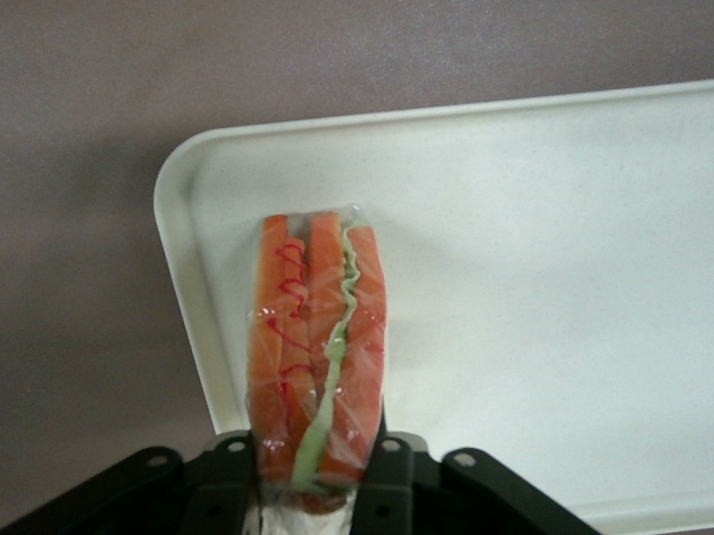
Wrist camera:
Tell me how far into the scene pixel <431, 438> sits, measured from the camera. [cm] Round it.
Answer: Roughly 25 centimeters
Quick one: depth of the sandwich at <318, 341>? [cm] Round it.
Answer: Roughly 14 centimeters
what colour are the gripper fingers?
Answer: black
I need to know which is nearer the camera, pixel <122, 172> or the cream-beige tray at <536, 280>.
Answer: Pixel <122, 172>
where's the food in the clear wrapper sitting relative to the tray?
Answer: over the tray's left side
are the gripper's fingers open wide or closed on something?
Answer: closed on the wrapped food
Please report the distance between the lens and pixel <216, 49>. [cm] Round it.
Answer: Roughly 17 centimeters
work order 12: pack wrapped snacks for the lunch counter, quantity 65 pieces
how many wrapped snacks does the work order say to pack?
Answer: the work order says to pack 65 pieces.
